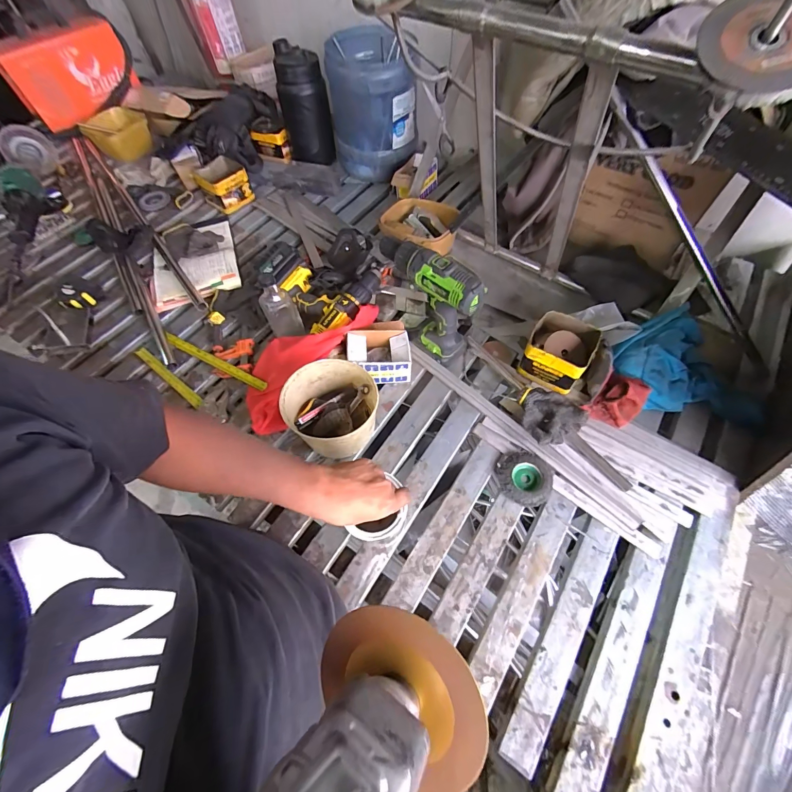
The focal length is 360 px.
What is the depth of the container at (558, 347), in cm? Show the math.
Edges: (576, 318), (543, 387)
True size ≈ 15.5 cm
Apparent size = sqrt((576 - 543)^2 + (387 - 318)^2) = 76 px
Distance from the camera = focal length * true size / apparent size = 360 * 15.5 / 76 = 73.4 cm
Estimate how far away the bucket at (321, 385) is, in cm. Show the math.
Edges: (331, 358), (331, 460)
True size ≈ 19.1 cm
Apparent size = 460 - 358 = 102 px
Distance from the camera = focal length * true size / apparent size = 360 * 19.1 / 102 = 67.4 cm
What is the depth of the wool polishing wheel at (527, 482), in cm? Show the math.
Edges: (493, 474), (553, 474)
True size ≈ 10.9 cm
Apparent size = 553 - 493 = 60 px
Distance from the camera = focal length * true size / apparent size = 360 * 10.9 / 60 = 65.4 cm
